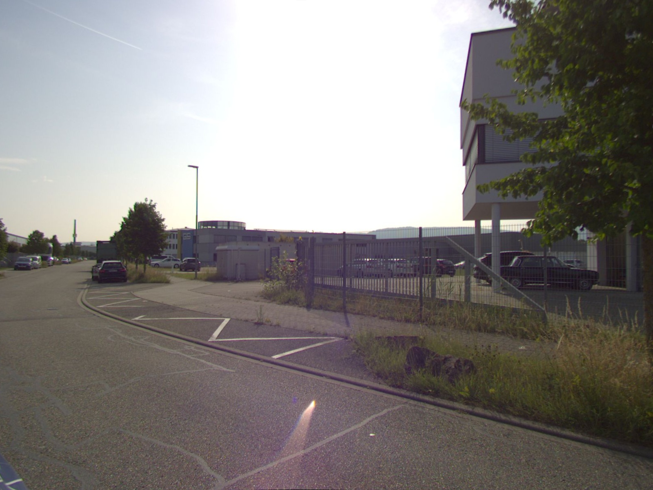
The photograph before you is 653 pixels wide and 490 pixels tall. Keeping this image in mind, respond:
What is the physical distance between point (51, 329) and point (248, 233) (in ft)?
232

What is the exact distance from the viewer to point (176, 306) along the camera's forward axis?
12.9m

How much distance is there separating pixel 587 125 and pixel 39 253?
7231cm

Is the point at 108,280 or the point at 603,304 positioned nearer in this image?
the point at 603,304

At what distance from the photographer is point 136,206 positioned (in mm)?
34099

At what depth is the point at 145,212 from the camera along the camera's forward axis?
2774 centimetres

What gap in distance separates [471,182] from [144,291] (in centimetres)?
1666

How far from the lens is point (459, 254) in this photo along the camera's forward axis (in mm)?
10474

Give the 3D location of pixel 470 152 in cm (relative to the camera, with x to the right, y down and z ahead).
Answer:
(699, -437, 2030)

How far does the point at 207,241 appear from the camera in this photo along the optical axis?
73.2 meters

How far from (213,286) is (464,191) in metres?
14.7

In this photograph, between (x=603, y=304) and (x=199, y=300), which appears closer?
(x=603, y=304)

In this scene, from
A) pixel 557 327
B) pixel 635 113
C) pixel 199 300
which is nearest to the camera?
pixel 635 113

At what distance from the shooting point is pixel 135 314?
11.2 m

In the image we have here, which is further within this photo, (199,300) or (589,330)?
(199,300)

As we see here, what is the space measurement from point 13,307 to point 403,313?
41.2 ft

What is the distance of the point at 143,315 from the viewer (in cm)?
1100

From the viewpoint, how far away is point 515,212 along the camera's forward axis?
62.5ft

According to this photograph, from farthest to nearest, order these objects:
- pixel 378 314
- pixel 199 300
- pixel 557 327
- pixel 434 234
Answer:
pixel 199 300 > pixel 378 314 > pixel 434 234 > pixel 557 327

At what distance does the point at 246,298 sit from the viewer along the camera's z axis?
1544 cm

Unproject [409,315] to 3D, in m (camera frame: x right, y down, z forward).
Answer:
(1.91, 1.57, 9.52)

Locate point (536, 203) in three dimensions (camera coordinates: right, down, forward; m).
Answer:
(8.08, -1.56, 16.20)

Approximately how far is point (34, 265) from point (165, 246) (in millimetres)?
38322
